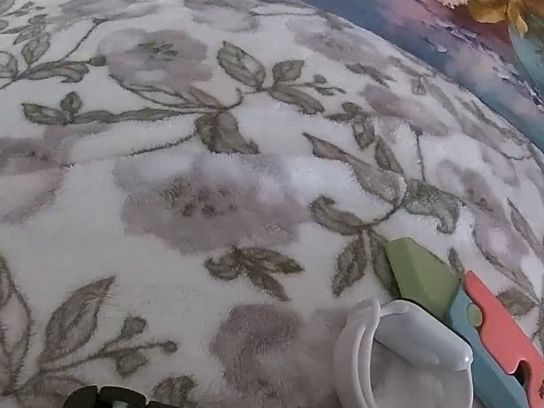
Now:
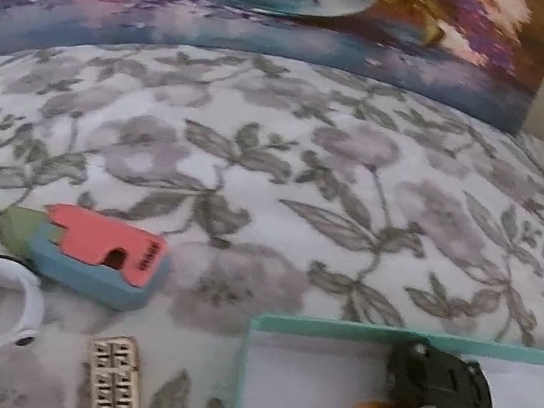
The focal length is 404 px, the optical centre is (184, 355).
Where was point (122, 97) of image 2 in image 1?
[453, 135]
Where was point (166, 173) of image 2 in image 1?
[513, 265]
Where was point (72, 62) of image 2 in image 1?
[371, 49]
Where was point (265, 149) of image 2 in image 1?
out of view
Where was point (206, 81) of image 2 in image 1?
[507, 155]
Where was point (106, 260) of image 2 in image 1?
[516, 372]
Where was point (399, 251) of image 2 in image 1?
out of view
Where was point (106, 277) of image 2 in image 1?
[514, 391]
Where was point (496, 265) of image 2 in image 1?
out of view
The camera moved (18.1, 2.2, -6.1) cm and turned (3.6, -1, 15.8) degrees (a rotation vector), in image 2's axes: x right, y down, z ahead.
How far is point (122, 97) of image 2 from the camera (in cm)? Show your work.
Same point in image 1: (453, 135)
Lens distortion: too large to triangulate
Estimated depth ≈ 26.3 cm
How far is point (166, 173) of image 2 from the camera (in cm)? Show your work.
Same point in image 1: (513, 265)
Lens distortion: too large to triangulate
Estimated depth ≈ 23.2 cm
